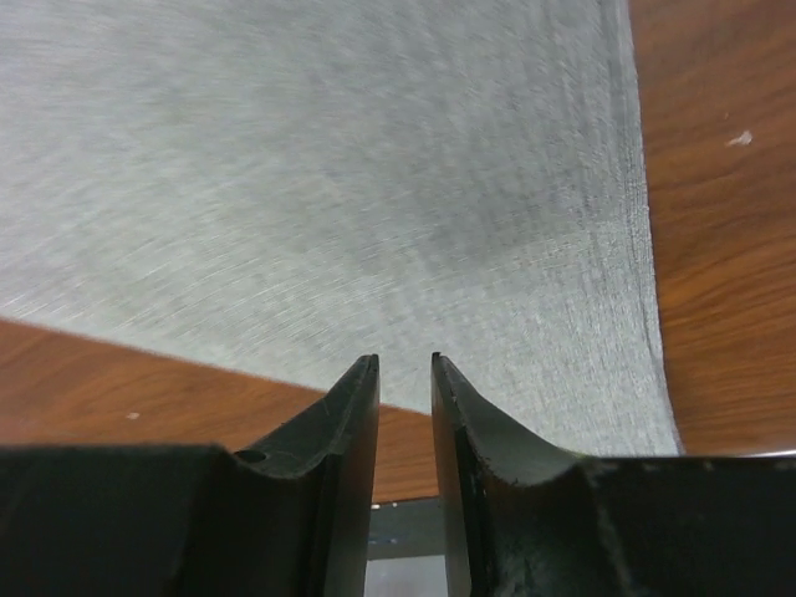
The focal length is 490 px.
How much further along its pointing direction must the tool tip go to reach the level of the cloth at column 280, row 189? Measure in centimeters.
3.6 cm.
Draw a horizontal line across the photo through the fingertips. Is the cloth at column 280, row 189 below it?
No.
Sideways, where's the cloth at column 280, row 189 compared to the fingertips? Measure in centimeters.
Left by 3.6 cm.
